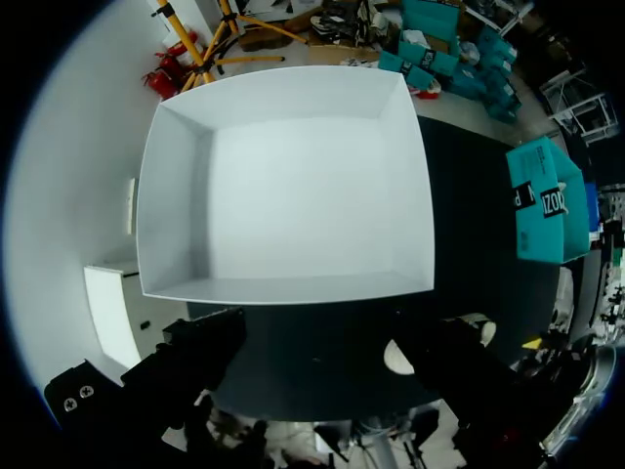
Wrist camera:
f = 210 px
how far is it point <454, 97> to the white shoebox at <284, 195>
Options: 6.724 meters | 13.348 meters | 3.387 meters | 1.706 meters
1.706 meters
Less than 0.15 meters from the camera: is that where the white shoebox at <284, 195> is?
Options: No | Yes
No
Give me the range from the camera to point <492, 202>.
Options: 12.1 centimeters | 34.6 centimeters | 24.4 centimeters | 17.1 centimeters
34.6 centimeters
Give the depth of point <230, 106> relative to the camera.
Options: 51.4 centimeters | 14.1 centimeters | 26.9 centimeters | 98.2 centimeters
26.9 centimeters
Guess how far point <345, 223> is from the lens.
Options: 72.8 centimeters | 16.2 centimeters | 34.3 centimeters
34.3 centimeters
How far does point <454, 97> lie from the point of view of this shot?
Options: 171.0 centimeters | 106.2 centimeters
106.2 centimeters
